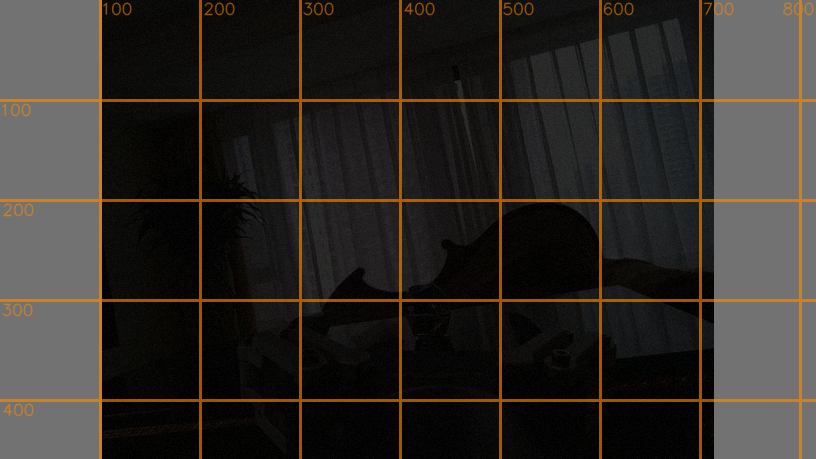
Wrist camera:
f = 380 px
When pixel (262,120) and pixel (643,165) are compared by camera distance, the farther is pixel (262,120).
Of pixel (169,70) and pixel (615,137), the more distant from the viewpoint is pixel (615,137).
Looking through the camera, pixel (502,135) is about two hundred seventy centimetres away.
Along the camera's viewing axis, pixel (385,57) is two hundred fifty-seven centimetres out.
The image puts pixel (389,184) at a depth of two hundred eighty-two centimetres.
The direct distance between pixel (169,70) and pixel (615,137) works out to two hundred eighty-five centimetres.
